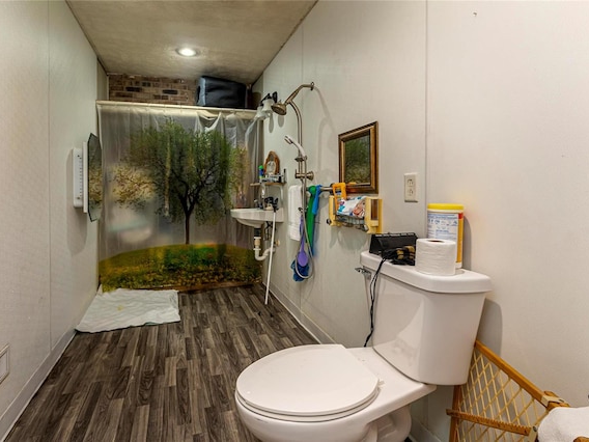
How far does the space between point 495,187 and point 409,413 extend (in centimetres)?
89

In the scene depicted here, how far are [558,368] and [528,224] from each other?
15.8 inches

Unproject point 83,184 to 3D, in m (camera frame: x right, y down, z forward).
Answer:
(-1.56, -0.27, 2.63)

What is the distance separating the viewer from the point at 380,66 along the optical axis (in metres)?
1.73

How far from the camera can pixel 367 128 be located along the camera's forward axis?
1804mm

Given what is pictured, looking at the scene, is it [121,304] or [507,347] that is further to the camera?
[121,304]

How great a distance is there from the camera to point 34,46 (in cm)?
188

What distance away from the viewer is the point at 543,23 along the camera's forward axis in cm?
98

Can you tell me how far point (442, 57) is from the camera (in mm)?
1340

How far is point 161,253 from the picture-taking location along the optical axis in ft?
12.3

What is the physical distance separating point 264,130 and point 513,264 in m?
3.14

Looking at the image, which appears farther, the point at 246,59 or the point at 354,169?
the point at 246,59

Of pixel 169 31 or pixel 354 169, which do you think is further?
pixel 169 31

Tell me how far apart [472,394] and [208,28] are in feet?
9.84

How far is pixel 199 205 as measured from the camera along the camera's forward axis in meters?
3.80

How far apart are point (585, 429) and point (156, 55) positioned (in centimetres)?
387

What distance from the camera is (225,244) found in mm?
3909

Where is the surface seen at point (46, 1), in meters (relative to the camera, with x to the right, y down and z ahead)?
(-1.42, -1.25, 2.03)

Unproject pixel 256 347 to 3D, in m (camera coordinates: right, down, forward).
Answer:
(-0.26, 0.85, 2.40)

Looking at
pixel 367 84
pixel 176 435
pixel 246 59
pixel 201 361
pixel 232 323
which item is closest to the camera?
pixel 176 435

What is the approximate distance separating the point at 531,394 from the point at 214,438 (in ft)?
4.02

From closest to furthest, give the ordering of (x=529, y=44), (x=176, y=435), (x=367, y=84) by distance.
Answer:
(x=529, y=44)
(x=176, y=435)
(x=367, y=84)

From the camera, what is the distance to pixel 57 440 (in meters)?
1.50
